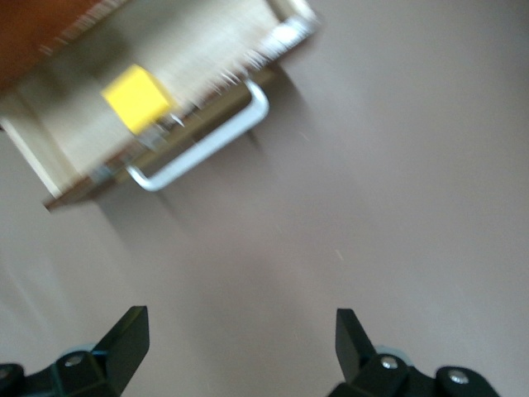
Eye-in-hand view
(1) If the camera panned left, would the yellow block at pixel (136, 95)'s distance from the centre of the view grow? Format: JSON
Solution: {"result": "no"}
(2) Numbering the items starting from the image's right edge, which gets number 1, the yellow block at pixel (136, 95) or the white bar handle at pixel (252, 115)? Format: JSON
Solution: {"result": "the white bar handle"}
